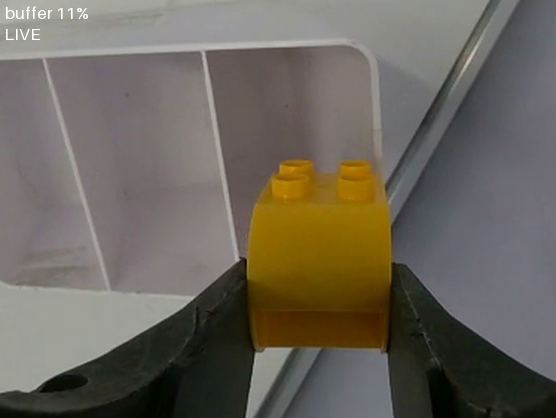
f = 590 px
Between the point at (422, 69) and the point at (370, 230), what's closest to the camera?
point at (370, 230)

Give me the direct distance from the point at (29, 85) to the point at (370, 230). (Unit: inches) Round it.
8

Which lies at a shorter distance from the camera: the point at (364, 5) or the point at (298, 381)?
point at (364, 5)

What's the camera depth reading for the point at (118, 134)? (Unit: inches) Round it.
12

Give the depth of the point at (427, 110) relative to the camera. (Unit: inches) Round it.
13

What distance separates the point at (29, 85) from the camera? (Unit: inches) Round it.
11

